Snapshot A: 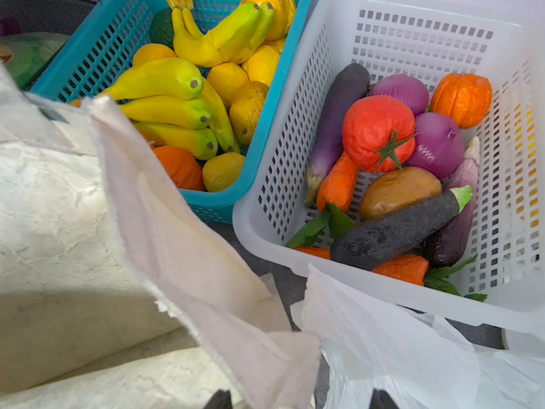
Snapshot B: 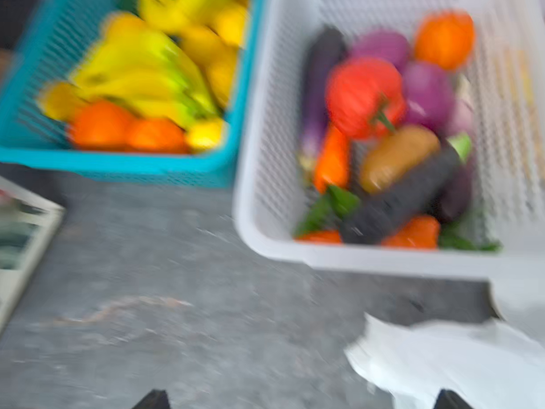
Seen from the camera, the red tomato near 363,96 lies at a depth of 0.283m.
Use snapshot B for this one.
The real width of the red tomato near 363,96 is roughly 0.074m.
